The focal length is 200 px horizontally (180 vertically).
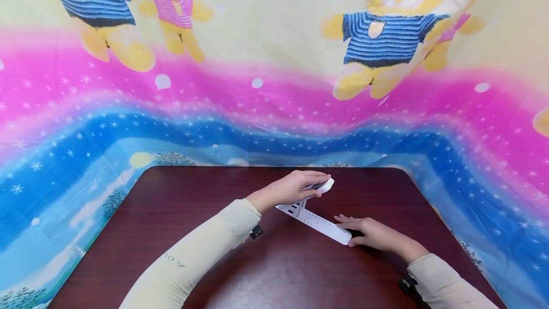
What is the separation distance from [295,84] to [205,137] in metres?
0.348

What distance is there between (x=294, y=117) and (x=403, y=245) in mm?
426

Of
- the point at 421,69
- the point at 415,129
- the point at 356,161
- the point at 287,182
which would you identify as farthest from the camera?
the point at 356,161

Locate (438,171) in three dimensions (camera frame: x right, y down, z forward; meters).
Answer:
(0.540, 0.060, 0.650)

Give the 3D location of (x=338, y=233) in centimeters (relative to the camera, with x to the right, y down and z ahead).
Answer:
(18.9, 24.8, 57.0)

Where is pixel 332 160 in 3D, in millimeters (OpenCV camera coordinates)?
(238, 27, 780)

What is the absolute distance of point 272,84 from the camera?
50.7 cm

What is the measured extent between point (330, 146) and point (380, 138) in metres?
0.186

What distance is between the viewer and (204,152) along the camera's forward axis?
702 mm

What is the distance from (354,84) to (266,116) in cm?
24.2

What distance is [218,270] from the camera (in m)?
0.485

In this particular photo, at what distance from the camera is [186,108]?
1.922 ft

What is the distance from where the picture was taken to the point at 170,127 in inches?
23.89

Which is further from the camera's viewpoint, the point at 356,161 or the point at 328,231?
the point at 356,161

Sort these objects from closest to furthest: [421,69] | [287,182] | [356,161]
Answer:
[287,182]
[421,69]
[356,161]

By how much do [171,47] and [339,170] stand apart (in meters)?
0.723

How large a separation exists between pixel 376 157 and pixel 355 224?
1.111 ft

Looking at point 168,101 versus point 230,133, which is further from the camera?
point 230,133

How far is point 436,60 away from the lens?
1.663ft

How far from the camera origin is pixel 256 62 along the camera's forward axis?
46.2 centimetres

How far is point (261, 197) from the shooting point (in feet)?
1.388

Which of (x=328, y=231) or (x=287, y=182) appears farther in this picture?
(x=328, y=231)

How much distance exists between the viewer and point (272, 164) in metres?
0.778
